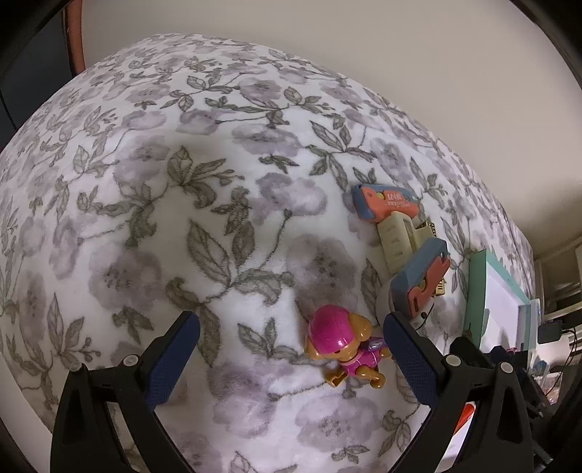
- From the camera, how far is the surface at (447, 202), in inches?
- 10.4 in from the camera.
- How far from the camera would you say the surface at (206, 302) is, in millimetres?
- Roughly 150 mm from the viewpoint.
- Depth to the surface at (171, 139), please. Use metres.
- 0.192 m.
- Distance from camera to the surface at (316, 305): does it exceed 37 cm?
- no
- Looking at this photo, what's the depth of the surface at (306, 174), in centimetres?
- Close to 21.2 cm.
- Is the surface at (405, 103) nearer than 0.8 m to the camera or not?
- yes
